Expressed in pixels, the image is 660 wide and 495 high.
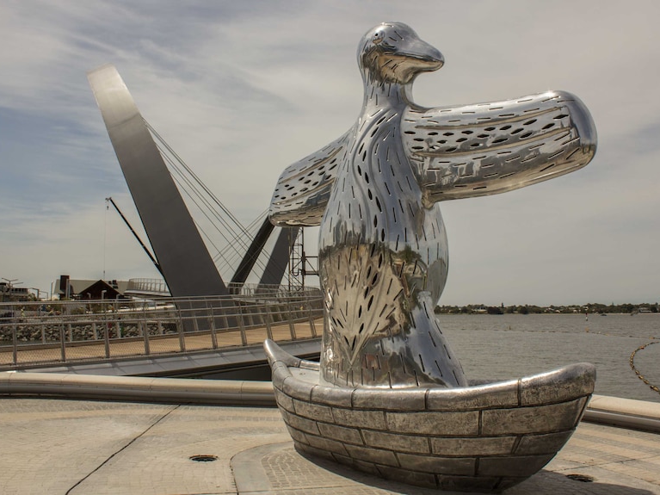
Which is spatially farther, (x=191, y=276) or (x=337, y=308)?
(x=191, y=276)

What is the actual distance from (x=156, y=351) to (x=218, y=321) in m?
6.16

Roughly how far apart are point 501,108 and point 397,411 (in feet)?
7.45

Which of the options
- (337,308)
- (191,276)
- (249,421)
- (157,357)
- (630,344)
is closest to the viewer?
(337,308)

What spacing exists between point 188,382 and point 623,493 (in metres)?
5.29

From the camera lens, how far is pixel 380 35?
527 cm

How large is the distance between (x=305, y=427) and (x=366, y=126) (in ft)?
8.13

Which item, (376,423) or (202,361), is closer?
(376,423)

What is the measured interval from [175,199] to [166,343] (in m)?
5.38

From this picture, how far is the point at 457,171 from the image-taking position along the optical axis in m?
4.77

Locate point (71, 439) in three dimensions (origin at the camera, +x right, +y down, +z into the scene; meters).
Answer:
(-2.30, 1.71, 5.78)

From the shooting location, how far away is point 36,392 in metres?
8.08

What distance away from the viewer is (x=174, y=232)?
58.9 ft

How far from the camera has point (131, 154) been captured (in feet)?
60.9

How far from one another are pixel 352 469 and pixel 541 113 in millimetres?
2925

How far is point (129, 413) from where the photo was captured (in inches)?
285

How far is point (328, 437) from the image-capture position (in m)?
4.81

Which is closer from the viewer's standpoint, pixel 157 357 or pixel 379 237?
pixel 379 237

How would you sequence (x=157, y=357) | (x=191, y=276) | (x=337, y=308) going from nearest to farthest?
(x=337, y=308) < (x=157, y=357) < (x=191, y=276)

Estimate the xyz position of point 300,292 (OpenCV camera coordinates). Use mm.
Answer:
(-953, 1461, 21013)

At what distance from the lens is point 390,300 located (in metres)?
4.86

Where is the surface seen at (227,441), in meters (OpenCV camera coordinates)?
(-0.93, 1.77, 5.88)

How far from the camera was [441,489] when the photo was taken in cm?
424
